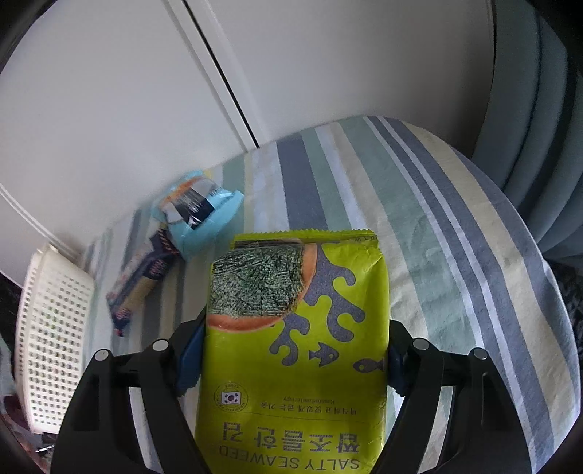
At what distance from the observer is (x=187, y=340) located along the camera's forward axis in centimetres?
7.9

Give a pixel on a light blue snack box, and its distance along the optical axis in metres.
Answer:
(199,215), 0.186 metres

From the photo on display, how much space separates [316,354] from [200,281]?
0.141 m

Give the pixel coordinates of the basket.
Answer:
(51, 317)

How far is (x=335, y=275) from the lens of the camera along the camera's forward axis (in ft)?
0.300

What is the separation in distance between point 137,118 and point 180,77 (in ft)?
0.235

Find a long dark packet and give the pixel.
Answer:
[142,281]

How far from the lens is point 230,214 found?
0.214 meters

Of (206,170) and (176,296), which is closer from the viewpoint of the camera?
(176,296)

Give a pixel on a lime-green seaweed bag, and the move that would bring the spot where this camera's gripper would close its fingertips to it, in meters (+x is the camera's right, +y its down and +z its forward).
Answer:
(299,328), offset (0.002, -0.002, -0.045)

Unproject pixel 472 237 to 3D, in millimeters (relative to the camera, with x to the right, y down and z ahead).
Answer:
(143, -3, 134)

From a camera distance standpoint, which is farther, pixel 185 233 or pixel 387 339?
pixel 185 233

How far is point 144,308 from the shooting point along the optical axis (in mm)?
191

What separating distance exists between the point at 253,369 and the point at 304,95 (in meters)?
0.273

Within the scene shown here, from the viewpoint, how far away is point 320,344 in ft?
0.263

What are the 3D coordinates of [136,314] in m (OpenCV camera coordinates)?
(-0.165, 0.079, 0.190)

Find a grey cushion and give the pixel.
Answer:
(539, 109)

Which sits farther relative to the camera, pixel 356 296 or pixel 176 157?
pixel 176 157

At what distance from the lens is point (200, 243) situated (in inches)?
7.74

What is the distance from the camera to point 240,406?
0.069 m

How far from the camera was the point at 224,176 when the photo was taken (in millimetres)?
255

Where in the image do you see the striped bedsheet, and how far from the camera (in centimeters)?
[419, 219], 15.7 centimeters

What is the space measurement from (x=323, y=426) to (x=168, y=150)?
0.305m
